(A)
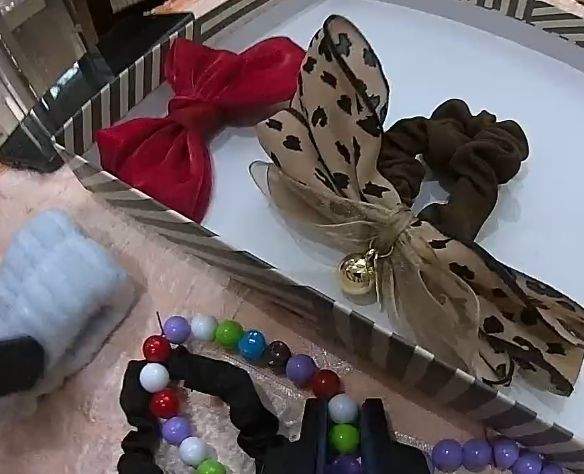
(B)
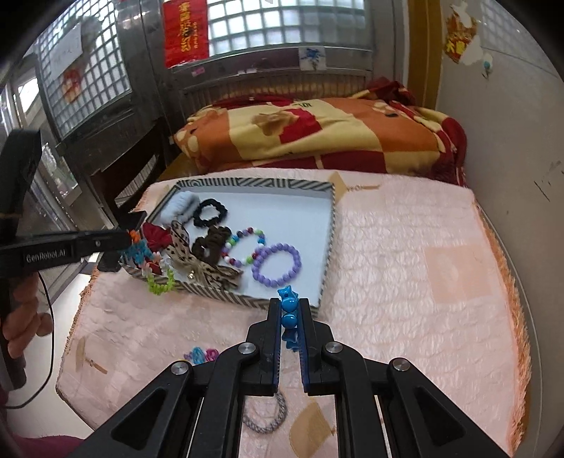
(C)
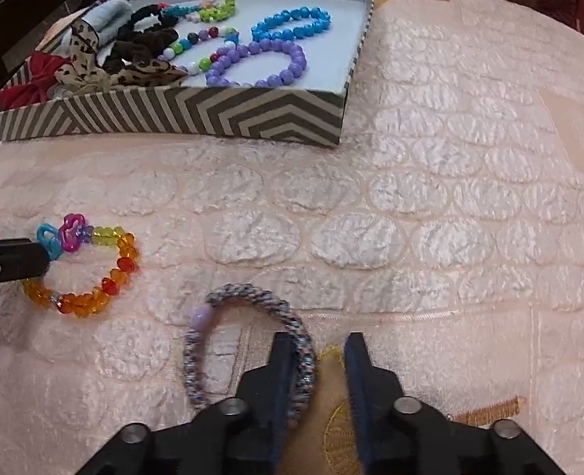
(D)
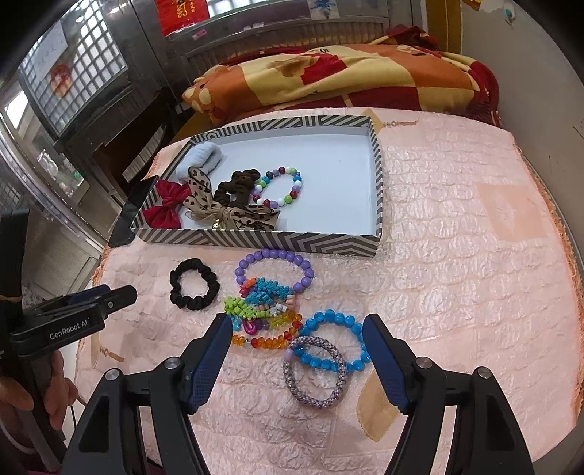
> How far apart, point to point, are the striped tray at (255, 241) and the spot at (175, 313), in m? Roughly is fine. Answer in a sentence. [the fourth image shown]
distance from the striped tray at (255, 241) to the spot at (175, 313) is roughly 0.12 meters
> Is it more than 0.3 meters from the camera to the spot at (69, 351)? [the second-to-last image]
no
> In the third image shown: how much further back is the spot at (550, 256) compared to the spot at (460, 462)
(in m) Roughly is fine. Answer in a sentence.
Depth-wise, the spot at (550, 256) exceeds the spot at (460, 462) by 0.08 meters.
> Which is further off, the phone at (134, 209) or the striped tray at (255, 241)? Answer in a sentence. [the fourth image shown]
From the camera's viewpoint, the farther of the phone at (134, 209) and the striped tray at (255, 241) is the phone.
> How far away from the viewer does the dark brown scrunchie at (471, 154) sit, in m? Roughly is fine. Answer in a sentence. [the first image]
As far as I can tell, the dark brown scrunchie at (471, 154) is 0.13 meters from the camera.
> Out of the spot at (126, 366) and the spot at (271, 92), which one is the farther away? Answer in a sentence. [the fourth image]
Comparing the spot at (126, 366) with the spot at (271, 92), the object at greater depth is the spot at (271, 92).
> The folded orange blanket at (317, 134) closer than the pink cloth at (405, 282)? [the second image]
no
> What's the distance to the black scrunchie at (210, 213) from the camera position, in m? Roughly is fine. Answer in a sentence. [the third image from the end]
The black scrunchie at (210, 213) is at a depth of 0.38 meters.
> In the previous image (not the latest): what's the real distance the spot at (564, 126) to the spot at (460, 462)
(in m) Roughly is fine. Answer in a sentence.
The spot at (564, 126) and the spot at (460, 462) are 0.26 meters apart.
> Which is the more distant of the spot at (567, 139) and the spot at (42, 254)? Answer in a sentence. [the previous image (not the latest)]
Of the spot at (567, 139) and the spot at (42, 254), the one sitting further away is the spot at (567, 139).
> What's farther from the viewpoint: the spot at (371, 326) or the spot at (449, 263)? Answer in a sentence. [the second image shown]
Of the two, the spot at (371, 326) and the spot at (449, 263), the farther is the spot at (449, 263).
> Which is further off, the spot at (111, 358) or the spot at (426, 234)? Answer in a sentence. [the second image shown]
As for the spot at (111, 358) and the spot at (426, 234), the farther away is the spot at (426, 234).
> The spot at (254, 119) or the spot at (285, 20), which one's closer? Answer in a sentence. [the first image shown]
Between the spot at (254, 119) and the spot at (285, 20), the nearer to the camera turns out to be the spot at (254, 119).
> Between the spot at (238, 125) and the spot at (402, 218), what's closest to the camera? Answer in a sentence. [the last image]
In the depth comparison of the spot at (238, 125) and the spot at (402, 218), the closer one is the spot at (402, 218).
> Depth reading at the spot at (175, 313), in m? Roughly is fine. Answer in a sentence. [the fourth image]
The range from the camera to the spot at (175, 313) is 0.22 meters.
